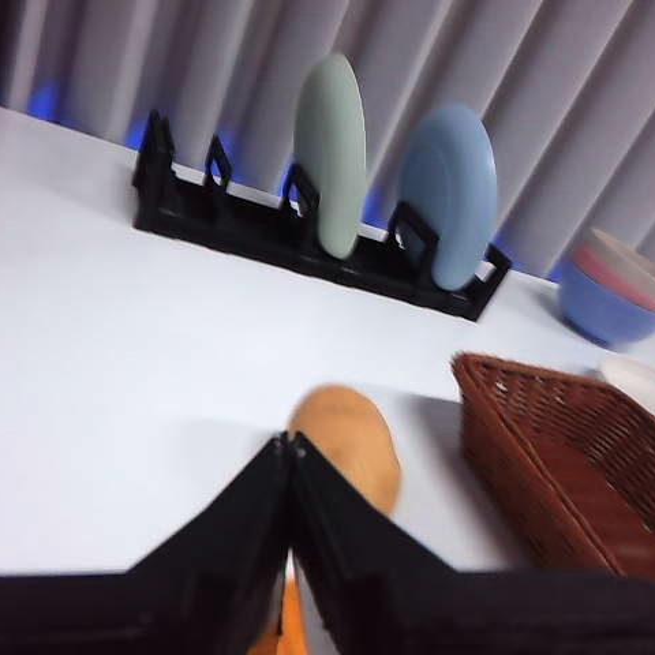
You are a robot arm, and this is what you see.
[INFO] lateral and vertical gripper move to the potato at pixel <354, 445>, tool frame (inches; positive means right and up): [+1.3, -3.6]
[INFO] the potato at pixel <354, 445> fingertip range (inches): 7.2
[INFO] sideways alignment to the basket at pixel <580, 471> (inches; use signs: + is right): +9.0
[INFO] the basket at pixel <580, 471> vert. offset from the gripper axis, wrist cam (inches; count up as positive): -8.0
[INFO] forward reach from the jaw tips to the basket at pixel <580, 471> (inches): 11.9
